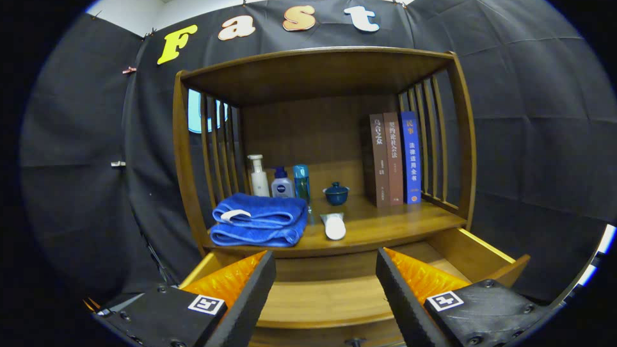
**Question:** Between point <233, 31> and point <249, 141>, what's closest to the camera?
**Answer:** point <249, 141>

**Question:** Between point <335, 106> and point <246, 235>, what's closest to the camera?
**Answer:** point <246, 235>

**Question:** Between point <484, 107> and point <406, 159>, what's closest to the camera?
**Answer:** point <406, 159>

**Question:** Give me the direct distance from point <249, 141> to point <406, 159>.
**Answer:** 48.1 cm

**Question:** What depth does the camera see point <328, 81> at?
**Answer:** 46.9 cm

